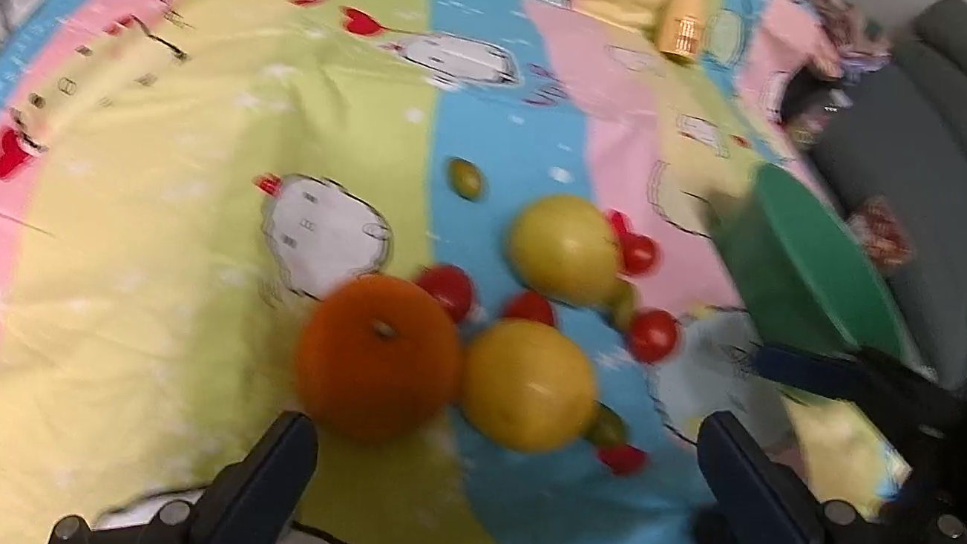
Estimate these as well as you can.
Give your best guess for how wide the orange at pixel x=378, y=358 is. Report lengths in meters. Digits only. 0.058
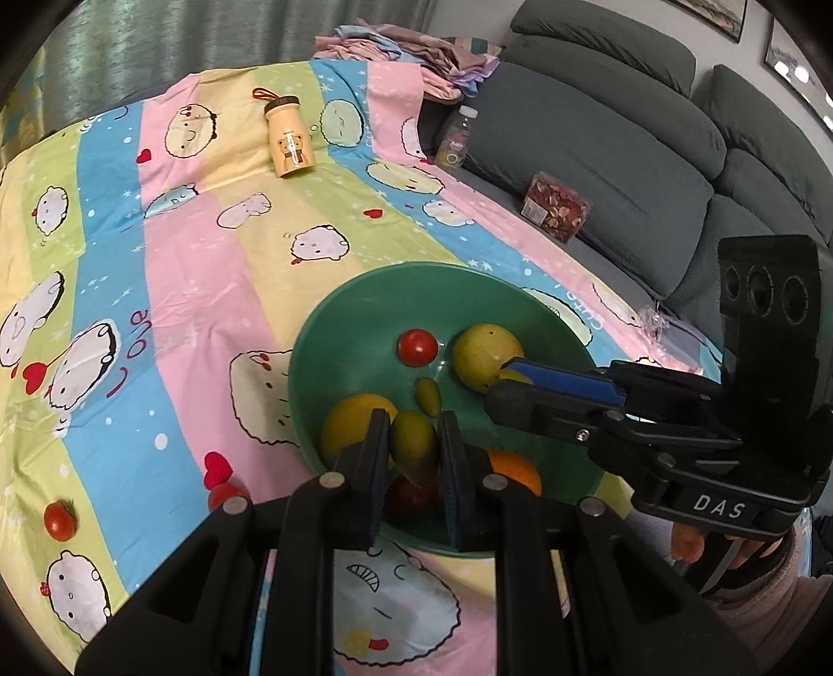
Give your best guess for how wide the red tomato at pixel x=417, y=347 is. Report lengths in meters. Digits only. 0.034
